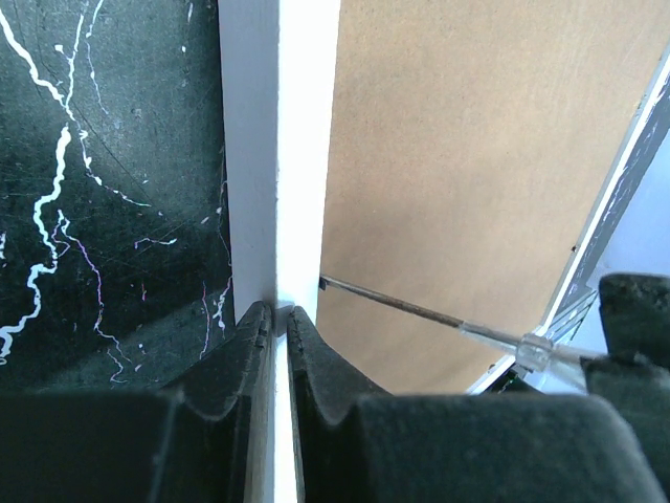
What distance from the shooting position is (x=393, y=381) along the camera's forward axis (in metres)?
0.266

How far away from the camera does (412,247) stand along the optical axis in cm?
20.7

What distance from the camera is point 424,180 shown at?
18.7 centimetres

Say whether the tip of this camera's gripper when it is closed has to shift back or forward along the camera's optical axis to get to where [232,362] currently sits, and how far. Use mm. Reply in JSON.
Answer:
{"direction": "back", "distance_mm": 57}

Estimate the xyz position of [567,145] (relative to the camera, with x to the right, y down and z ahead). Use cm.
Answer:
(13.3, -6.1, 27.5)

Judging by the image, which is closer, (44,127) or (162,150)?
(44,127)

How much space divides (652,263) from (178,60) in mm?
721

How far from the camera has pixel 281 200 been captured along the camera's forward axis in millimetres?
121

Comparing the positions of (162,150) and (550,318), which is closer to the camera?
(162,150)

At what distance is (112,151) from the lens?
0.350 feet

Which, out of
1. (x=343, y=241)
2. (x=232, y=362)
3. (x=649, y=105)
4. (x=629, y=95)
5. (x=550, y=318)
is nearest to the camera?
(x=232, y=362)

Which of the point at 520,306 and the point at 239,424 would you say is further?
the point at 520,306

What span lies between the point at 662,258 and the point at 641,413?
2.188ft

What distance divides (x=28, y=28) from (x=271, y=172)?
6.1cm

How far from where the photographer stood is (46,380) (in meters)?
0.121

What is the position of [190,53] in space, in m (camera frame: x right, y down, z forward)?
(-0.036, -0.050, 0.110)

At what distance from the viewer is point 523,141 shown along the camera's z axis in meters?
0.233

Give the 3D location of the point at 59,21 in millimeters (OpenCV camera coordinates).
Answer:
(-57, -47, 87)

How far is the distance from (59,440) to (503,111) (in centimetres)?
21.0

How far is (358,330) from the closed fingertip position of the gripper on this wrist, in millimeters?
70

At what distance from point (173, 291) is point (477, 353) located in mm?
270

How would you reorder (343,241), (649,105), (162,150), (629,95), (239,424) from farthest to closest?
(649,105) > (629,95) > (343,241) > (162,150) > (239,424)

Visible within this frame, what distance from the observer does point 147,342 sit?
14.2 centimetres

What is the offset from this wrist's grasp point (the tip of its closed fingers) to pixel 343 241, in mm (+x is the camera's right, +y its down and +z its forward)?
(22, -23, 21)

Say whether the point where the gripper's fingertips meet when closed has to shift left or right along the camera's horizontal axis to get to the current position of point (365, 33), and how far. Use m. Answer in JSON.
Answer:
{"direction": "right", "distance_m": 0.027}

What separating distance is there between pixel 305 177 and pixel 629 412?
0.290 feet

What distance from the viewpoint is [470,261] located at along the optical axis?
0.258 m
